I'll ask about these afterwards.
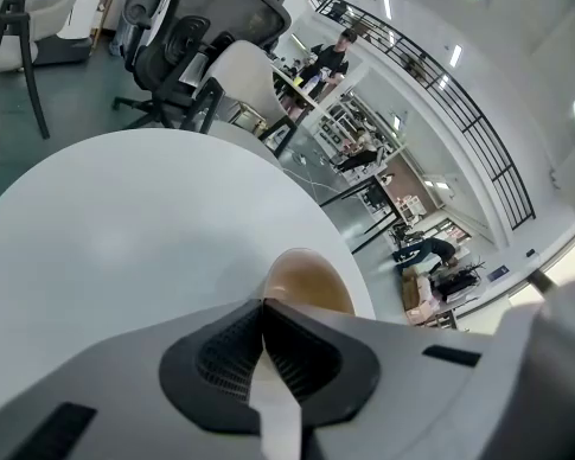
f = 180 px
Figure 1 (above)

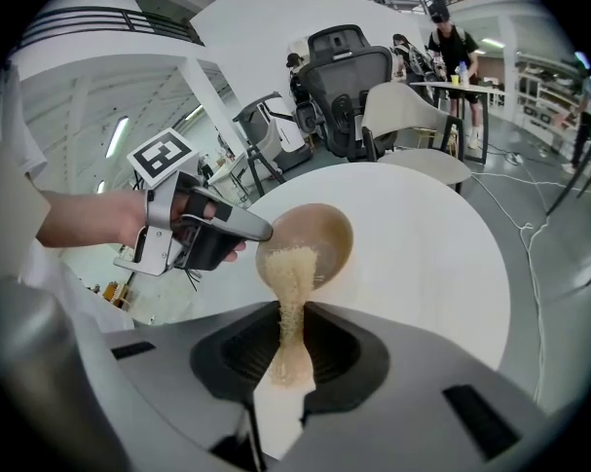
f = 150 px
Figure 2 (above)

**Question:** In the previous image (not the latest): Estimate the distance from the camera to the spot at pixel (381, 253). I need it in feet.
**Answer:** 10.5 feet

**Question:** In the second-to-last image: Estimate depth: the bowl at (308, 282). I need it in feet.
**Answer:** 0.6 feet

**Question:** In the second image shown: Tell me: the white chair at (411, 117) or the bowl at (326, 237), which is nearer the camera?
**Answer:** The bowl

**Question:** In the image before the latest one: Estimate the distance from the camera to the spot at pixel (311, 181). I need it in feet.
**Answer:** 7.9 feet

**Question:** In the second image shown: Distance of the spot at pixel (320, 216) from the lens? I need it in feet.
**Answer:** 0.6 feet

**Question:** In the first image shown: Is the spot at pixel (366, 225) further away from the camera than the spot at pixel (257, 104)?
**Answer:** Yes

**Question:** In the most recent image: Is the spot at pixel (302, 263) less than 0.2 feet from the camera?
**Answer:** No

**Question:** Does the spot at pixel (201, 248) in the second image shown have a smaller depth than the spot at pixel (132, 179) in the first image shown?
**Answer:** No

